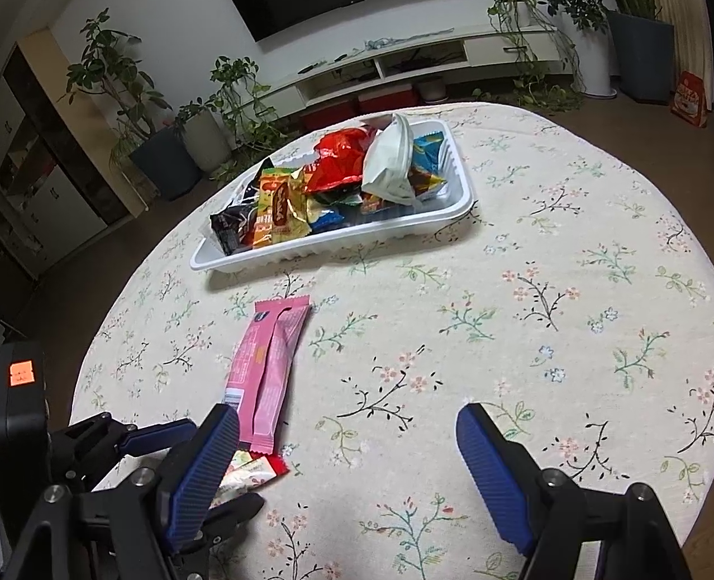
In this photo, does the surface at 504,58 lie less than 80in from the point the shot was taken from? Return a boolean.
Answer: True
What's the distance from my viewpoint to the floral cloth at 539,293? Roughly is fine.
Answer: 8in
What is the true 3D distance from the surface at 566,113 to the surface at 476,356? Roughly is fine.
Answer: 69in
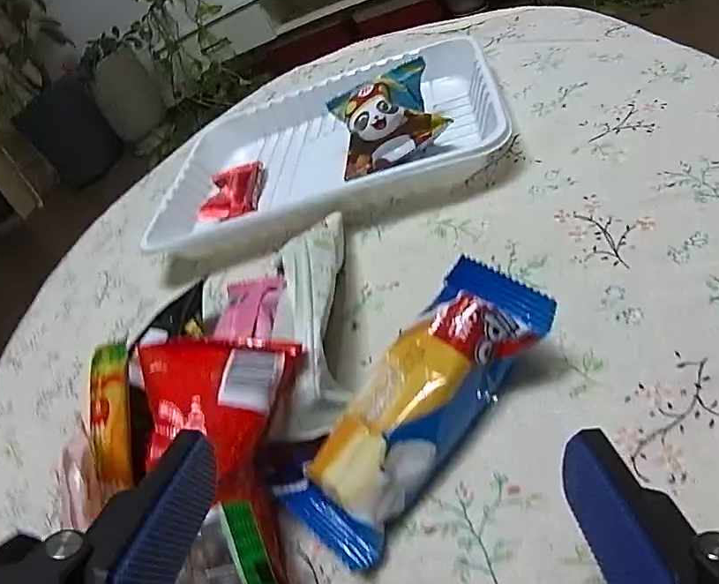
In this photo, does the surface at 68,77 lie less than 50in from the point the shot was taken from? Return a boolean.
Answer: False
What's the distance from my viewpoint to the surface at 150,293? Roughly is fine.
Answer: 16in
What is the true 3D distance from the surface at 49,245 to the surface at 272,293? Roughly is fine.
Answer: 90in
